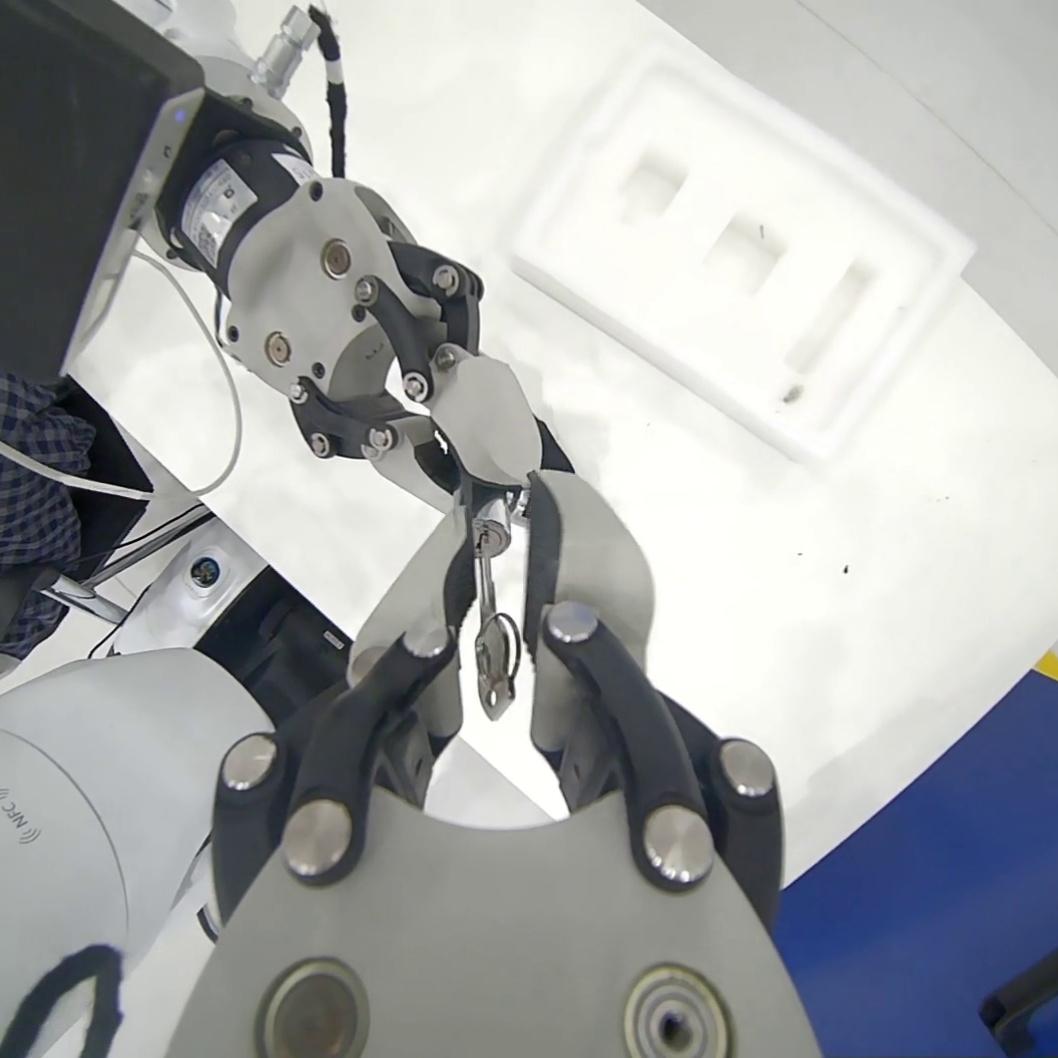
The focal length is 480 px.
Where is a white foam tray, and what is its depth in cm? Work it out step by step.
Location: (741, 248)
Opposite edges: (571, 136), (901, 358)
Size in pixels = sqrt((901 - 571)^2 + (358 - 136)^2) = 398 px
Actual size: about 31.3 cm
Depth = focal length * actual size / size in pixels = 480 * 31.3 / 398 = 37.7 cm
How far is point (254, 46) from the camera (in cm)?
40.8
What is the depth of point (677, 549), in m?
0.427
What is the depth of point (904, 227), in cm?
34.4
